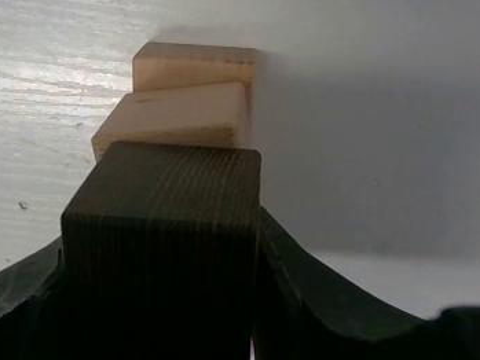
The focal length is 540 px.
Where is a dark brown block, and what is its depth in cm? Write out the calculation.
Location: (162, 291)
Edge pixels: (70, 310), (251, 316)
Apparent span = sqrt((251 - 70)^2 + (316 - 310)^2) = 181 px
Real span: about 2.9 cm
Depth = focal length * real span / apparent span = 540 * 2.9 / 181 = 8.7 cm
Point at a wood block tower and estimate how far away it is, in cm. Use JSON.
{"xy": [187, 99], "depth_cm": 12.0}
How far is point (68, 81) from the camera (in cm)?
15.0
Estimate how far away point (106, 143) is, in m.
0.107
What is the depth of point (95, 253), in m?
0.082
